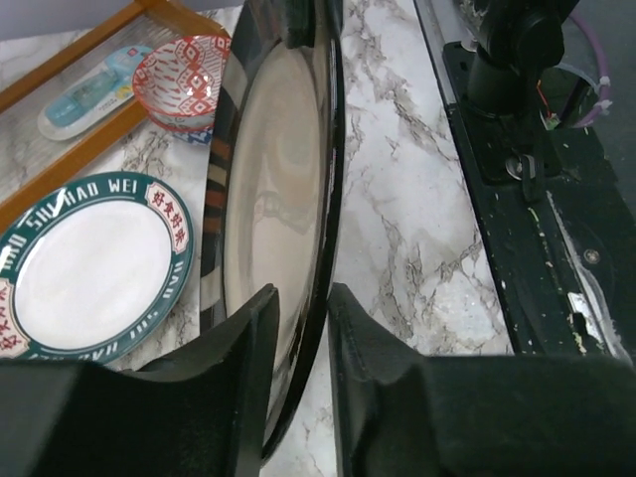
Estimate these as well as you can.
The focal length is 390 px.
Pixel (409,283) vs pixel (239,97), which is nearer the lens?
pixel (239,97)

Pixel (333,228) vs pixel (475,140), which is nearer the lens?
pixel (333,228)

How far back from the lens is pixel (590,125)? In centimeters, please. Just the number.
37.5

